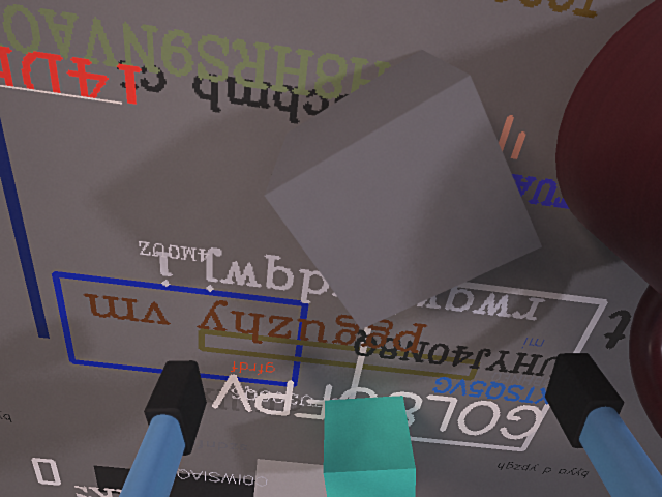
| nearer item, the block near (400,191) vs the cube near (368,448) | block |
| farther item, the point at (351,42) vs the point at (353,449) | point at (353,449) |
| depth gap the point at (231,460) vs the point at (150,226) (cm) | 5.7 |
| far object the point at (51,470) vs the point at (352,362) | point at (51,470) |
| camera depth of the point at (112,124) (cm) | 12.4 |
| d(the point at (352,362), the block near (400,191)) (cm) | 10.0 |
